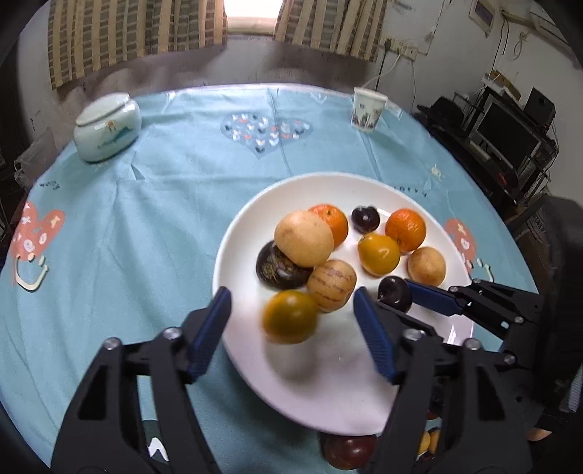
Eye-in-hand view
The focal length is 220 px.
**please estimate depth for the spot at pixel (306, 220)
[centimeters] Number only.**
16.4

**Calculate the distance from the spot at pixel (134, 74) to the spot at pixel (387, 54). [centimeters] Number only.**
122.1

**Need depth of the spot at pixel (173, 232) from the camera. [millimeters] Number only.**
209

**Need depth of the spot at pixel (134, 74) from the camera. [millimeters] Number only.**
622

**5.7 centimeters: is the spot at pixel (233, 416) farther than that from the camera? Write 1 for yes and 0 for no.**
1

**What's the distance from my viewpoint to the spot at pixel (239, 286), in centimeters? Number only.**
17.1

